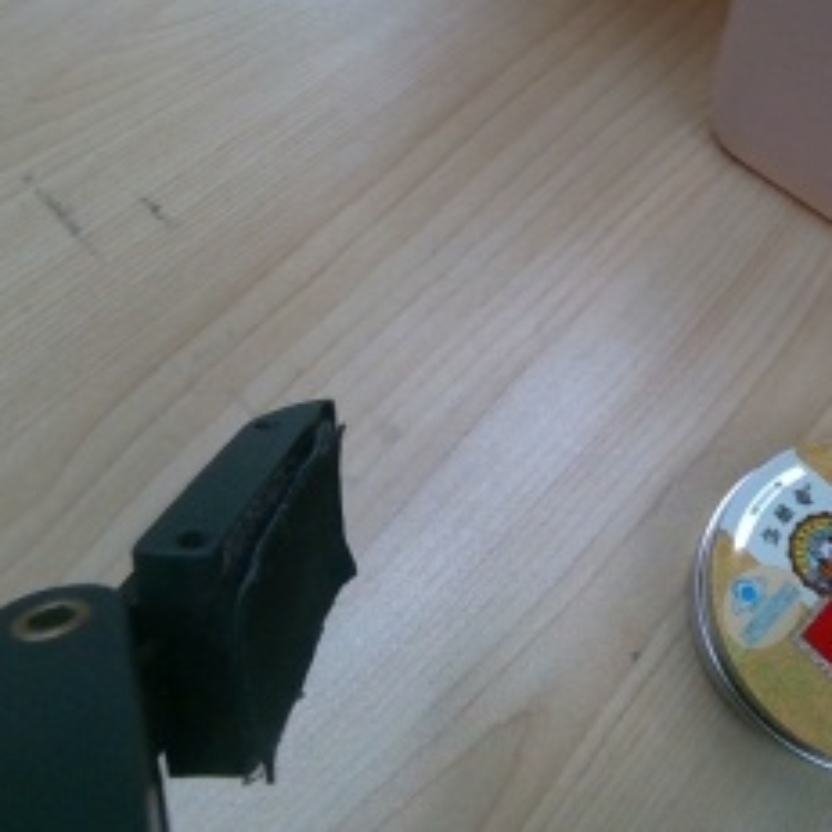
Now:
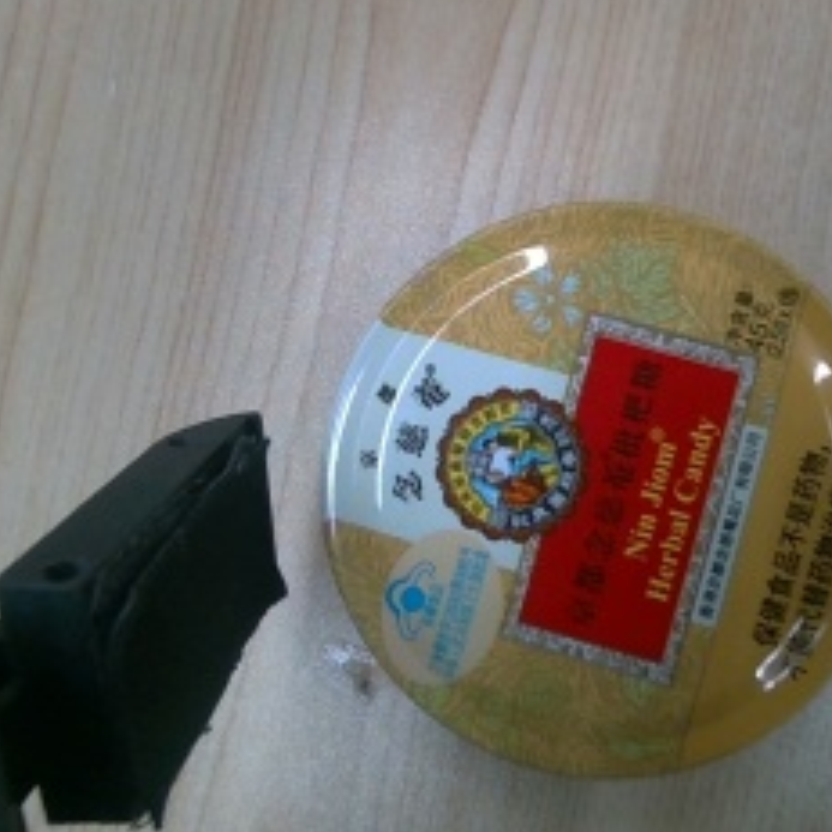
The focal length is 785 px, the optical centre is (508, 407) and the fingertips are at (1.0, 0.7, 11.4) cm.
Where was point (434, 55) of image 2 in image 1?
[828, 352]
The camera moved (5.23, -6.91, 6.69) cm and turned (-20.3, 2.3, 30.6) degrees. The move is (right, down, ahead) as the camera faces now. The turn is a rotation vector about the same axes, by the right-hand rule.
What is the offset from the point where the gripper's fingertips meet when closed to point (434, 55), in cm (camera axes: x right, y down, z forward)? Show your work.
Same point in image 1: (828, 352)
Lens distortion: small
With the camera's turn undone = (828, 352) rotated by (20.3, -2.3, -30.6) degrees = (673, -105)
Parallax in x = 673 - 434 = 239 px
Pixels from centre = 673 - 508 = 165 px
Depth = (focal length * move right - pixels from centre * move ahead) / parallax = (785 * 5.23 - 165 * 6.69) / 239 = (4105.55 - 1103.85) / 239 = 3001.7 / 239 = 12.6 cm
Right of the camera = (x - centre x) * depth / focal length = (434 - 508) * 12.6 / 785 = -1.2 cm
Down from the camera = (y - centre y) * depth / focal length = (55 - 407) * 12.6 / 785 = -5.6 cm
From the fingertips = (right, down, depth) - fingertips = (-1.2, -5.6, 12.6) - (1.0, 0.7, 11.4) = (-2.2, -6.3, 1.2) cm
Between the fingers? no
